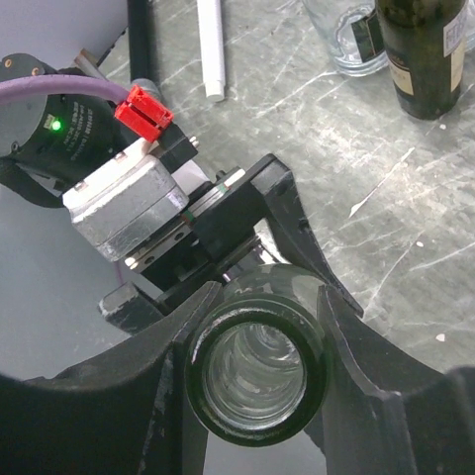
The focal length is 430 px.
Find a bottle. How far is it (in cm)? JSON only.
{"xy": [424, 24], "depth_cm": 34.4}
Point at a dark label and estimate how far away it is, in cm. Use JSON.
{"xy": [365, 27], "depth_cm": 45.8}
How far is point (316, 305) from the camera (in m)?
0.119
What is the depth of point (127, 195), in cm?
17.3
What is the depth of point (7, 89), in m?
0.187
